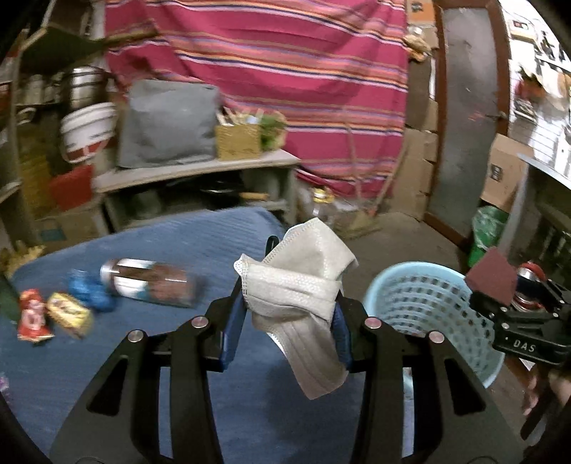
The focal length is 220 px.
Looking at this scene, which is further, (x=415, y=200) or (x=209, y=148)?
(x=415, y=200)

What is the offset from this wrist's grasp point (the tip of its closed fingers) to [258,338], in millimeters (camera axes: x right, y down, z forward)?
(-30, 88, 92)

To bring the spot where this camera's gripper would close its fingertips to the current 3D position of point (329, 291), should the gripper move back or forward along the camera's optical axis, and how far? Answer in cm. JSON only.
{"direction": "back", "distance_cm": 3.5}

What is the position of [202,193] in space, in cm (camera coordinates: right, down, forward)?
(-32.1, -13.2, 80.5)

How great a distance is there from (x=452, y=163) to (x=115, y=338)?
177.7cm

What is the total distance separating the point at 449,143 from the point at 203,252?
1.618 metres

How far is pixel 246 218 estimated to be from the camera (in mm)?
454

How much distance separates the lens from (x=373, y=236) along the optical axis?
1.345 metres

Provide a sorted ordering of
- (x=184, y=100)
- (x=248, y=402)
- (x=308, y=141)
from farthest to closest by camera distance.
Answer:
1. (x=308, y=141)
2. (x=184, y=100)
3. (x=248, y=402)

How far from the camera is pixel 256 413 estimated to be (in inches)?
5.75

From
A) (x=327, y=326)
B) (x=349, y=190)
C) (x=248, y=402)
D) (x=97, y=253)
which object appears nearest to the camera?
(x=327, y=326)

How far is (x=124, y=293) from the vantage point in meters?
0.242

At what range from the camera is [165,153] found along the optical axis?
72.2cm

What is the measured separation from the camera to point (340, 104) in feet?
3.816

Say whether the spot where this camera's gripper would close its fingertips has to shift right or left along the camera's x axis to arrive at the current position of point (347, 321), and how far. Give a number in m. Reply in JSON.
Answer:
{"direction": "right", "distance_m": 0.024}

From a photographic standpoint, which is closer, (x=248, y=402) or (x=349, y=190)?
(x=248, y=402)

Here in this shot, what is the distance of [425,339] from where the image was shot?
62 millimetres

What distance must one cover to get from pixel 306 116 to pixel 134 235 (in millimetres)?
1074

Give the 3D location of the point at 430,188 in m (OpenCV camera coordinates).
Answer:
(1.088, -0.291, 1.375)

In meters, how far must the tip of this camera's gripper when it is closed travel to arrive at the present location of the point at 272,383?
0.126

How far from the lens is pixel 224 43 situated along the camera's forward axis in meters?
0.761

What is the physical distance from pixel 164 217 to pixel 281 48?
3.291 feet

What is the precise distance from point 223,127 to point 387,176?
122.7 cm

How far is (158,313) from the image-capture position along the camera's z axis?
24.3 cm

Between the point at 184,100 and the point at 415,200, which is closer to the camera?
the point at 184,100

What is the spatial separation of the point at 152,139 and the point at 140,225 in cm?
34.2

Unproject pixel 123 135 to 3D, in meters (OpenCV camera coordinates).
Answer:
(-0.696, -0.396, 0.694)
